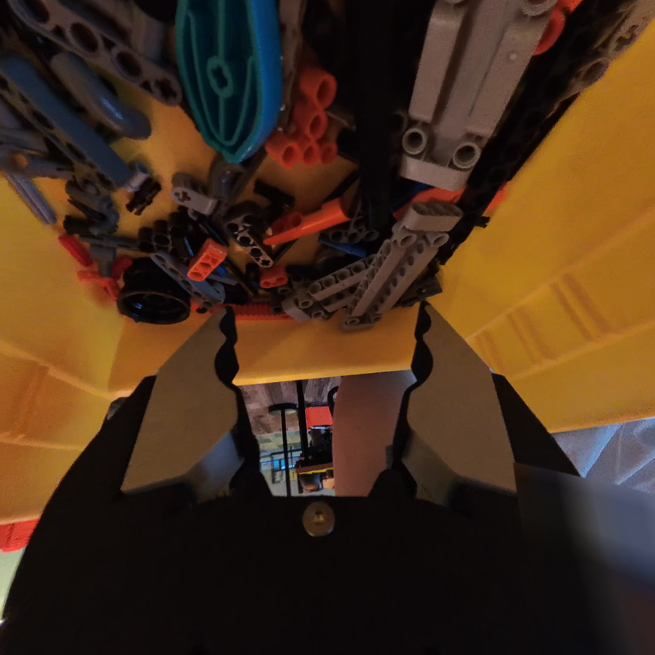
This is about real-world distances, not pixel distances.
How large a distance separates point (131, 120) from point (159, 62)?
0.054 ft

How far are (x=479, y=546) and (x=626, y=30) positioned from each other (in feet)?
0.43

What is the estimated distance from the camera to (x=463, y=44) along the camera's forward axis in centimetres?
6.7

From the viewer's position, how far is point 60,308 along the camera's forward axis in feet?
0.37

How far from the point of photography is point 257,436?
3.80m

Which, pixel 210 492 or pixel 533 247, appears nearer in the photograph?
pixel 210 492

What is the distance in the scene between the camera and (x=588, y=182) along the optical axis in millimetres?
91

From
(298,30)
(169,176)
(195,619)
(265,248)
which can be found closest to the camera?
(195,619)

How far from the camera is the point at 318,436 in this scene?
2825mm

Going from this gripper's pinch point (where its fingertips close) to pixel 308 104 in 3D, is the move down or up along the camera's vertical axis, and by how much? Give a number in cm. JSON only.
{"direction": "up", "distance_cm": 4.8}

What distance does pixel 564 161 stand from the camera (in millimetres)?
97

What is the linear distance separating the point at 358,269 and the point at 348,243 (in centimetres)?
1.6

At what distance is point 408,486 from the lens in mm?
113

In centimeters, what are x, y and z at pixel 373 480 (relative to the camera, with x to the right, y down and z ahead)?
(3.5, 11.8, 21.1)

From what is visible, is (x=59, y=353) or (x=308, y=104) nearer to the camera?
(x=308, y=104)

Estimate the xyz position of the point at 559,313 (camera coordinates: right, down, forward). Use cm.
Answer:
(9.0, -0.5, 10.6)

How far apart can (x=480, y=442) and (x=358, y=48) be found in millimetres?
100

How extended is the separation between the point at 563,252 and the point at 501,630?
0.11m

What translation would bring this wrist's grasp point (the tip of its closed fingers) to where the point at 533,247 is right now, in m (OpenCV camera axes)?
(0.084, -0.018, -0.041)

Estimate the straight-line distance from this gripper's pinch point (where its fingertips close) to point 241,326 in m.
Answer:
0.06

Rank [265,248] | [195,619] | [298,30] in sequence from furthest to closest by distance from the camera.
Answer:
[265,248] > [298,30] > [195,619]

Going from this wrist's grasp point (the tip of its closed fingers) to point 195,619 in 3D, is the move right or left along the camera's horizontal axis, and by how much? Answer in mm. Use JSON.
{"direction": "left", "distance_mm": 18}

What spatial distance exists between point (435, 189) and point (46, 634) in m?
0.14

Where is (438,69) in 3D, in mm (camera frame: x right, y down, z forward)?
(28, -65, 69)

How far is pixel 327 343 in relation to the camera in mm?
173

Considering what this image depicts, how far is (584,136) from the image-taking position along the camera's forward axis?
91 millimetres

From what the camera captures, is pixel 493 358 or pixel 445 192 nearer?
pixel 445 192
